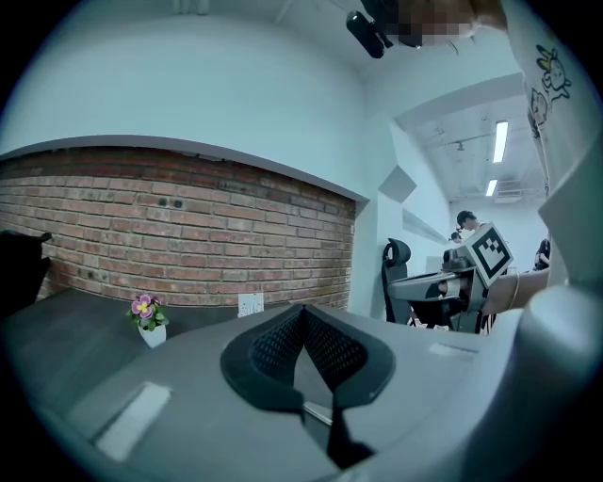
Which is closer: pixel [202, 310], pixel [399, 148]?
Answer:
pixel [202, 310]
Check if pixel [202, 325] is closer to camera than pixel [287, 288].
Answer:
yep
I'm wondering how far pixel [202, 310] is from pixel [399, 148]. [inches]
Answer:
57.7
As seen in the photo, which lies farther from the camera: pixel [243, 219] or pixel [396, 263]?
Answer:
pixel [396, 263]
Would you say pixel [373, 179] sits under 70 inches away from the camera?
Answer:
yep
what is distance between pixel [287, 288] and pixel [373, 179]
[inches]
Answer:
34.8
